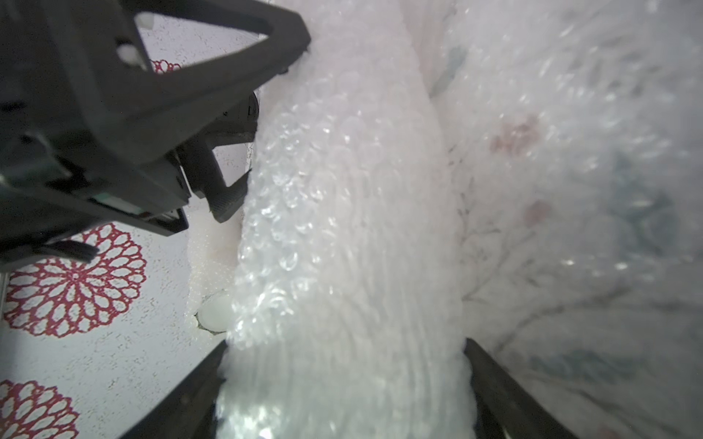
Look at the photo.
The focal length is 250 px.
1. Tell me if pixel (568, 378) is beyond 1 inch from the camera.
yes
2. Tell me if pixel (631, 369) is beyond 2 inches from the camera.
yes
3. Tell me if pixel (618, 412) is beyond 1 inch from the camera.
yes
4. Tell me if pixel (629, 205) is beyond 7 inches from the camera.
no
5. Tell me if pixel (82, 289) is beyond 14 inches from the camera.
yes
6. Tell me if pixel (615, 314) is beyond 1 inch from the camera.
yes
